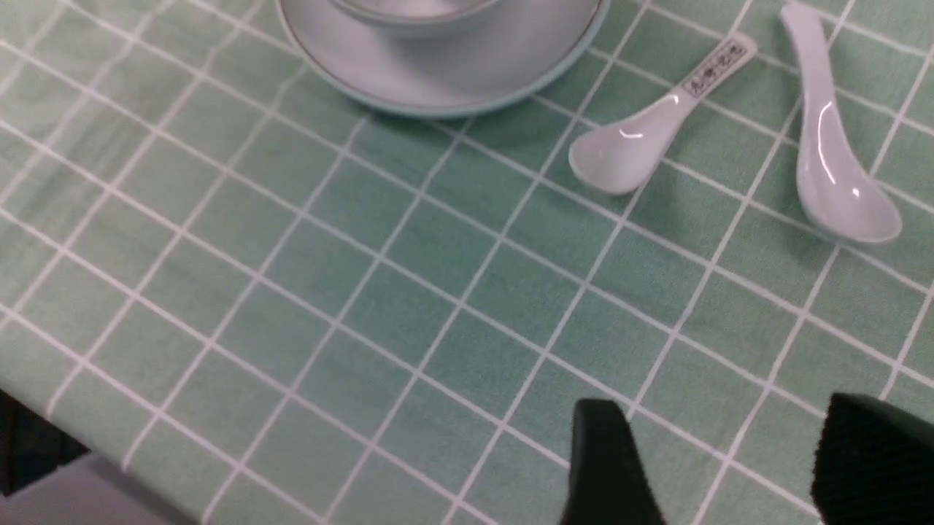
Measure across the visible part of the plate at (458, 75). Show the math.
True span ≈ 14.3 cm
Edges: (306, 59), (578, 59)
Span in pixels = 578 − 306 = 272 px
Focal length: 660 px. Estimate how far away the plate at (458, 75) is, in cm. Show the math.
Distance from the camera = focal length × true span ÷ span in pixels = 660 × 14.3 ÷ 272 = 34.7 cm
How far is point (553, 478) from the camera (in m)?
0.306
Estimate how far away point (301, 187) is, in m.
0.349
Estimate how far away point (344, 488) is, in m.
0.308
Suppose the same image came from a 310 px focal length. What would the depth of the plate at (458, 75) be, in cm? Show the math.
Distance from the camera = focal length × true span ÷ span in pixels = 310 × 14.3 ÷ 272 = 16.3 cm
